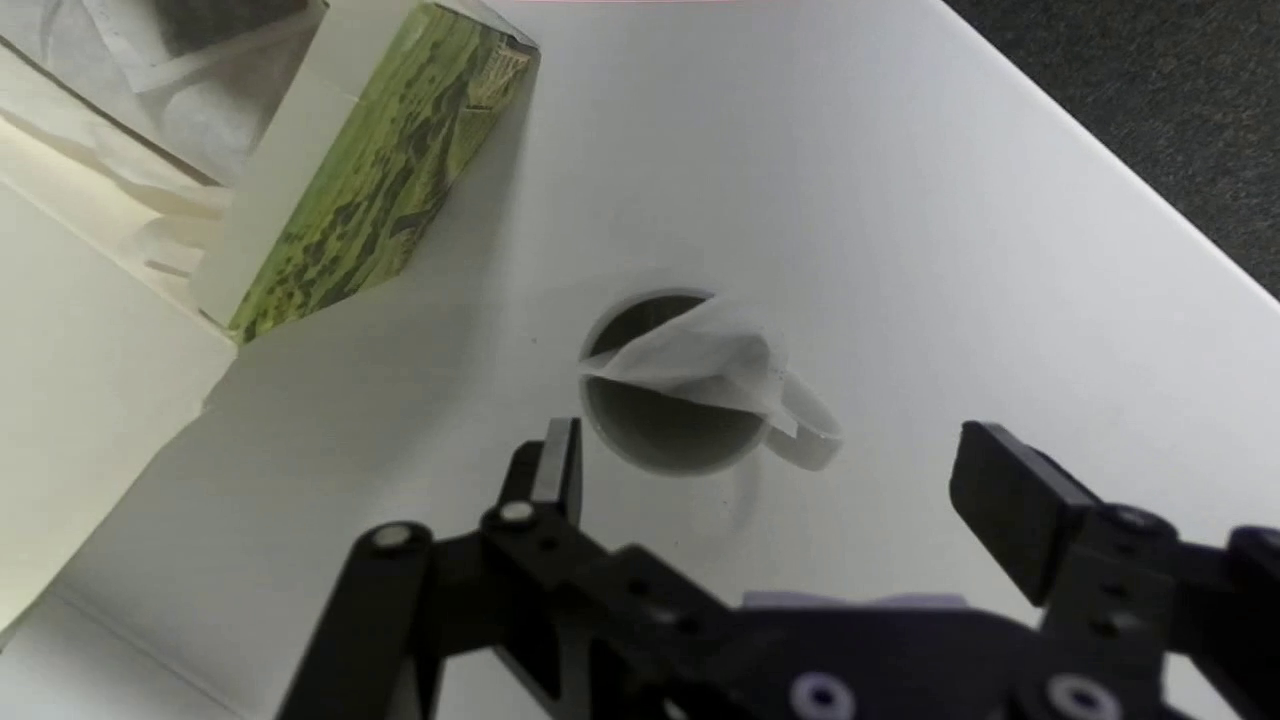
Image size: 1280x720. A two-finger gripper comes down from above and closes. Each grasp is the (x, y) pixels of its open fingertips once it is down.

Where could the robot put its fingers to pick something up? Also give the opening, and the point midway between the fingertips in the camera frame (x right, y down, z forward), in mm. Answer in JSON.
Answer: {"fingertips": [[564, 350], [803, 398]], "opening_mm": 90, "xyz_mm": [15, 4, 271]}

